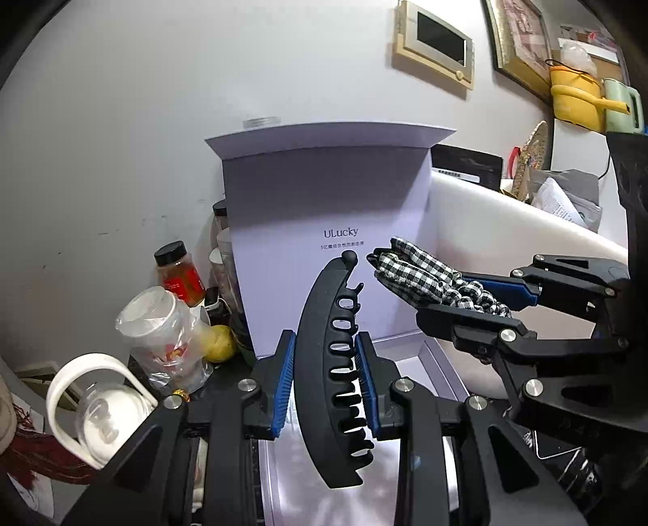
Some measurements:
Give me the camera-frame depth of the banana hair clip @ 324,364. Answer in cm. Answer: 10.5 centimetres.
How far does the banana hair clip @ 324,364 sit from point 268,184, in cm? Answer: 18.6 centimetres.
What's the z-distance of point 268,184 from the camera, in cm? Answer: 22.9 centimetres.
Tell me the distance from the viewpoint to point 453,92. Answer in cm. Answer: 40.3 centimetres.
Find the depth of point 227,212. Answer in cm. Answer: 23.0 centimetres.
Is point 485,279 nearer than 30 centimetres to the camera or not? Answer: Yes.
